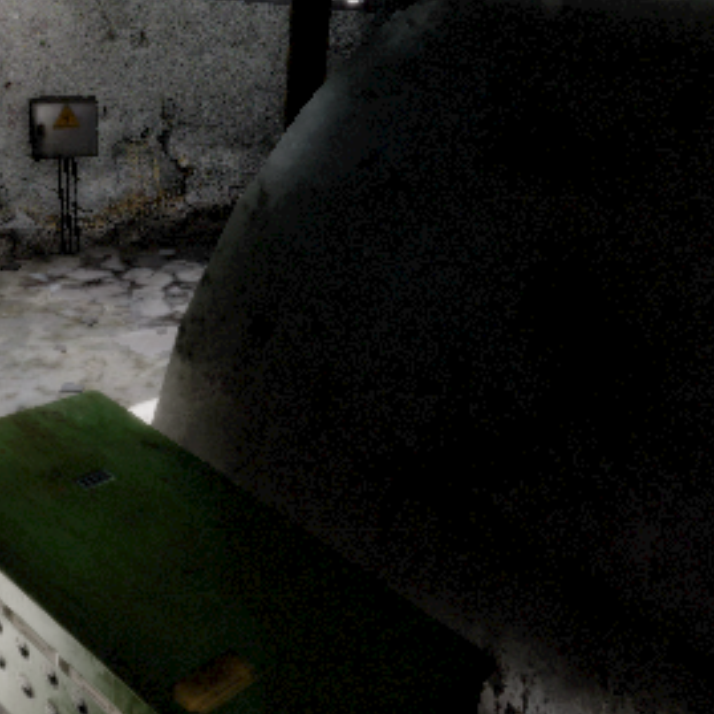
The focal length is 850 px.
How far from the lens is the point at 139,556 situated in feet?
6.25

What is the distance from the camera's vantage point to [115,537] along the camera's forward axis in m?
1.95

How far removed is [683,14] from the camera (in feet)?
7.83

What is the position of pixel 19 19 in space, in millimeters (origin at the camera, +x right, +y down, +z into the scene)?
(-2854, -3025, 8525)

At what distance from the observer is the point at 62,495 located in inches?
81.7

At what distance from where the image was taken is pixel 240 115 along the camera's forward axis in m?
10.5

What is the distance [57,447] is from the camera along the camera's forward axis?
2238 mm

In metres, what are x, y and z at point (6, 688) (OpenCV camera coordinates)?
(-0.75, 0.75, 2.15)

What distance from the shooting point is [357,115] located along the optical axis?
8.07 feet

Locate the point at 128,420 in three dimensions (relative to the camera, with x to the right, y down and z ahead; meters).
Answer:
(-0.54, 0.16, 2.36)

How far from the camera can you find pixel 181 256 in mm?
10004

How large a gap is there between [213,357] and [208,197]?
8.51 m

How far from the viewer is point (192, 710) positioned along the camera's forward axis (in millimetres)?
1558
